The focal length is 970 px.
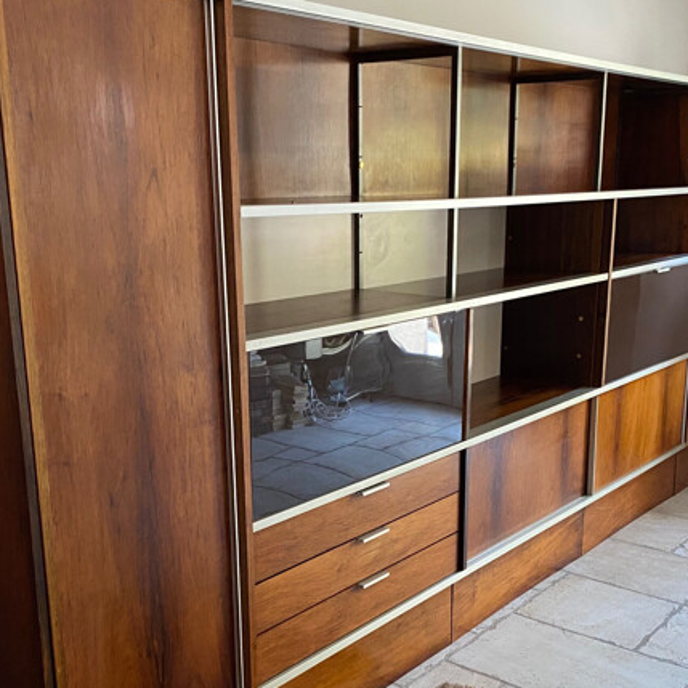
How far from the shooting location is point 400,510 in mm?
2438

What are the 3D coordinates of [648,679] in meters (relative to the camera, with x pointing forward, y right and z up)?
(2.51, 0.82, -0.90)

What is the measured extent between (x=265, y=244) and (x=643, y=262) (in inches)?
63.4

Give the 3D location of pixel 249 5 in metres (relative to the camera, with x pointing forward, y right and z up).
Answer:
(1.85, -0.17, 0.61)

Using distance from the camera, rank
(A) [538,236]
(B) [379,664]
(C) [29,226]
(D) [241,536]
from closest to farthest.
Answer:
(C) [29,226]
(D) [241,536]
(B) [379,664]
(A) [538,236]

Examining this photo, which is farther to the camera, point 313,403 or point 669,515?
point 669,515

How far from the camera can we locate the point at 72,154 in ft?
5.18

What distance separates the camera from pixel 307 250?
2.65 meters

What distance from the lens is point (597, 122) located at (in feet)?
10.7

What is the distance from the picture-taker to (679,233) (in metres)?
3.82

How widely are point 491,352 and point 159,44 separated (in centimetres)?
202

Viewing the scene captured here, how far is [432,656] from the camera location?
8.65 ft

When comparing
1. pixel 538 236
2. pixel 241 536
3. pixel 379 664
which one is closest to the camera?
pixel 241 536

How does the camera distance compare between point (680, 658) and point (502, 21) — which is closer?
point (680, 658)

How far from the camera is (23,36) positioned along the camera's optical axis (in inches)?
59.1

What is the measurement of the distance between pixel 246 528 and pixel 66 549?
1.38 ft

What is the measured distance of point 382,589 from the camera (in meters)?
2.40

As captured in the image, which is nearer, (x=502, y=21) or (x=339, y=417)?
(x=339, y=417)

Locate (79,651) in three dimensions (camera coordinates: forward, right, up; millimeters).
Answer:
(1675, -466, -542)

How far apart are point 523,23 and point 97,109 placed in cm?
226

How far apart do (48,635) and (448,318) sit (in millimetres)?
1318

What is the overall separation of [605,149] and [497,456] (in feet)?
4.58

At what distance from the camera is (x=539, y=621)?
9.35 feet
